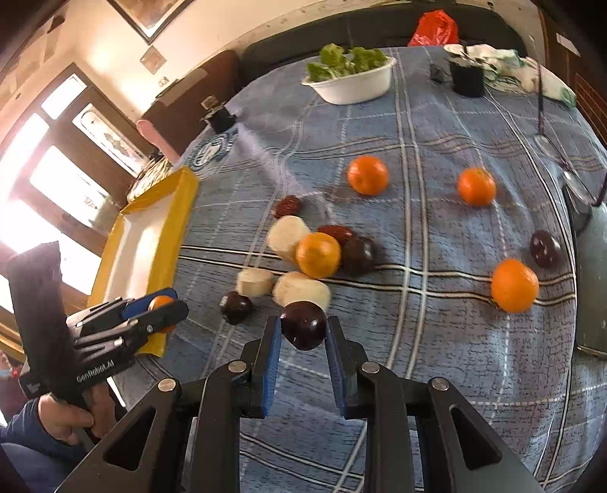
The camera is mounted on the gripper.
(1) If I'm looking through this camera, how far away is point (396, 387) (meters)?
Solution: 0.066 meters or so.
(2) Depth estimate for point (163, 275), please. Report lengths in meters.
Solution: I'd estimate 0.258 meters.
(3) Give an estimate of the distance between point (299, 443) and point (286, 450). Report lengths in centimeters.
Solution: Around 1.3 centimeters.
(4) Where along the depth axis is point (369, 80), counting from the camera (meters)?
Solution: Roughly 0.235 meters from the viewpoint.
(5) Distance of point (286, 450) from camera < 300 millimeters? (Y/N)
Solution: Y
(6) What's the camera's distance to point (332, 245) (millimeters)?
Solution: I'd say 166 millimeters.
